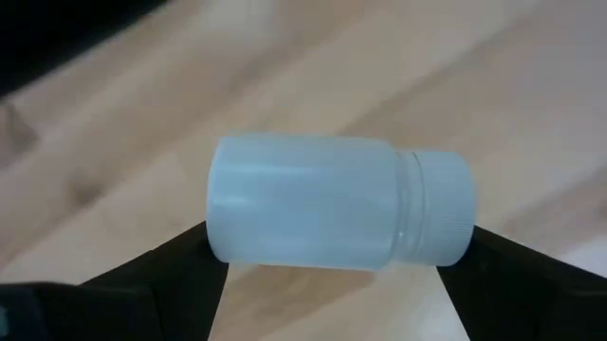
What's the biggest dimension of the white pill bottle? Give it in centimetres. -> 7.1 centimeters
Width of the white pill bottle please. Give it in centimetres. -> 3.7 centimeters
